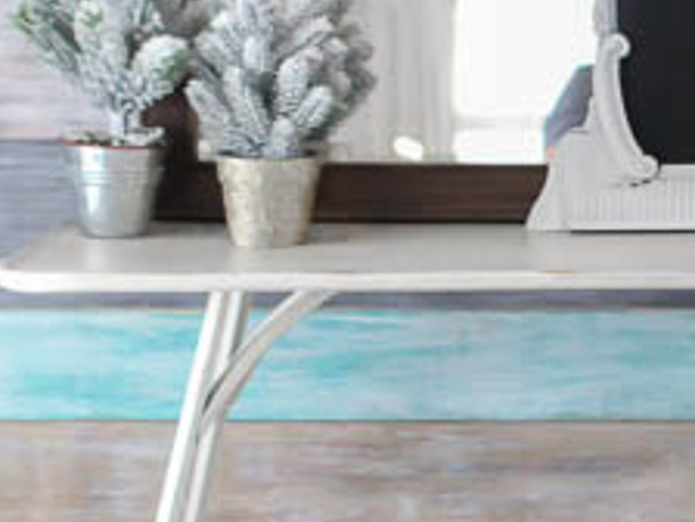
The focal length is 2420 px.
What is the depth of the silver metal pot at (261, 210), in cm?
206.8
